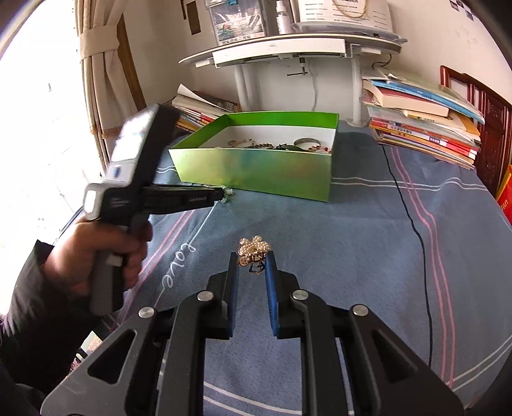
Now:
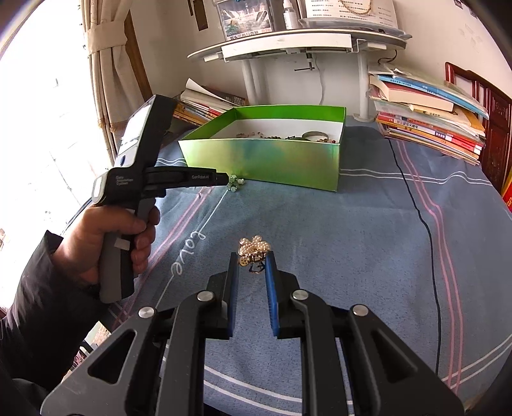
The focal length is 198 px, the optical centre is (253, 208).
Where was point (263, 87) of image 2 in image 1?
[255, 92]
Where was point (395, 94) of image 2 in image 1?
[389, 100]
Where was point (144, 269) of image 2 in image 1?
[135, 283]
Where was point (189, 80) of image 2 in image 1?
[181, 86]
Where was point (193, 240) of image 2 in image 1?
[183, 253]
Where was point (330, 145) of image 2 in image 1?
[322, 154]
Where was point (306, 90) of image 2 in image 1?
[299, 95]
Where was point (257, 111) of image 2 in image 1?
[249, 118]
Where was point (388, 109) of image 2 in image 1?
[382, 114]
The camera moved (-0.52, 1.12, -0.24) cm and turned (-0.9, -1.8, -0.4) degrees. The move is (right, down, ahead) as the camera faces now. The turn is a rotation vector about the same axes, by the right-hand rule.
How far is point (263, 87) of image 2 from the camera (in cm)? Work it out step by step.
In image 1: (255, 92)
Lens distortion: too large to triangulate
Depth by eye ≈ 57.4 cm
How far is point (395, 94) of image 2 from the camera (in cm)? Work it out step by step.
In image 1: (389, 100)
Lens distortion: too large to triangulate
Depth by eye ≈ 25.8 cm
